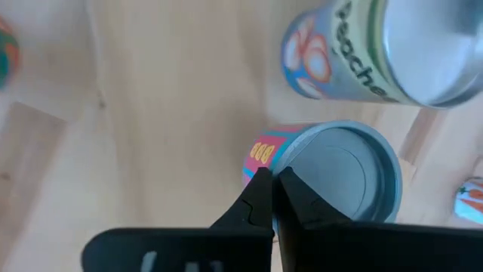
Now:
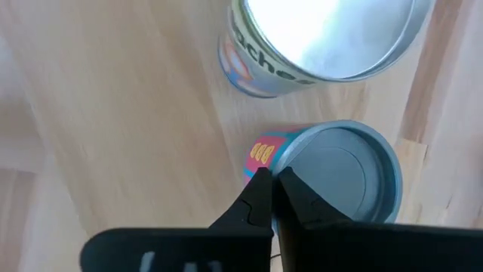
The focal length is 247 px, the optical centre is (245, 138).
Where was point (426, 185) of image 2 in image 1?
[408, 201]
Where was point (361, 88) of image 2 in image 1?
[378, 107]
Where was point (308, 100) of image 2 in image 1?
[344, 111]
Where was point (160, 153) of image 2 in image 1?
[208, 131]
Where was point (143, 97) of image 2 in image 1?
[205, 76]
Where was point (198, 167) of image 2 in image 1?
[239, 151]
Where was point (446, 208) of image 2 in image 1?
[418, 224]
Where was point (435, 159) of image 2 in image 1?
[420, 180]
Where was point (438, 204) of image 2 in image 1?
[412, 219]
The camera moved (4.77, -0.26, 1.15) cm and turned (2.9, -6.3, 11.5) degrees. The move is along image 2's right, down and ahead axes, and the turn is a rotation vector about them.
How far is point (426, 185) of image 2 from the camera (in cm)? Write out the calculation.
In image 1: (408, 201)
Lens distortion: small
Corrected for the turn = (408, 201) rotated by (-2.9, 6.3, -11.5) degrees = (464, 180)
Parallax in x = 464 − 426 = 38 px
Pixels from centre = 464 − 245 = 219 px
Depth = (focal length × move right − pixels from centre × move ahead) ÷ parallax = (247 × 4.77 − 219 × 1.15) ÷ 38 = (1178.19 − 251.85) ÷ 38 = 926.34 ÷ 38 = 24.4 cm
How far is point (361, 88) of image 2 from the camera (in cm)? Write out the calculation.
In image 1: (378, 107)
Lens distortion: small
Corrected for the turn = (378, 107) rotated by (-2.9, 6.3, -11.5) degrees = (406, 88)
Parallax in x = 406 − 361 = 45 px
Pixels from centre = 406 − 245 = 161 px
Depth = (focal length × move right − pixels from centre × move ahead) ÷ parallax = (247 × 4.77 − 161 × 1.15) ÷ 45 = (1178.19 − 185.15) ÷ 45 = 993.04 ÷ 45 = 22.1 cm
